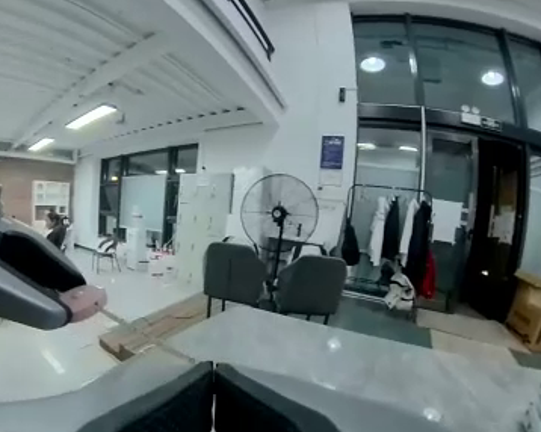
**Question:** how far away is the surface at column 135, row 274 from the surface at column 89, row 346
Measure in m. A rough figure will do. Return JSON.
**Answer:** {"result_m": 2.32}

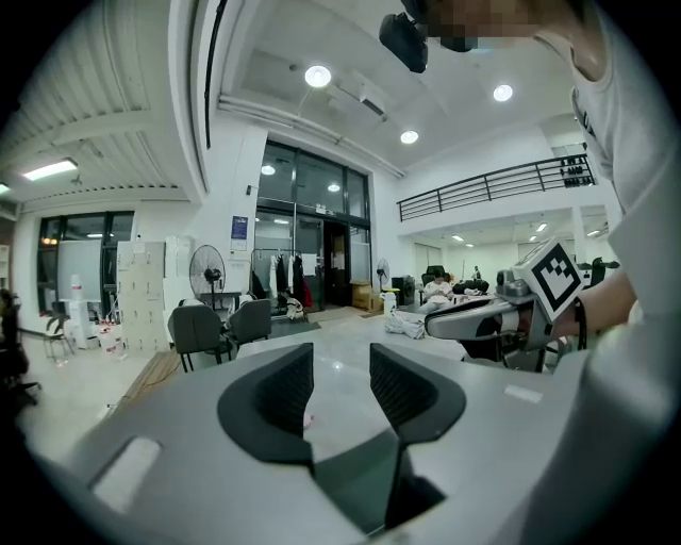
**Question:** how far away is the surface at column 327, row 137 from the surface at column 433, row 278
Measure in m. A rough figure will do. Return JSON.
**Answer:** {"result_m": 4.26}

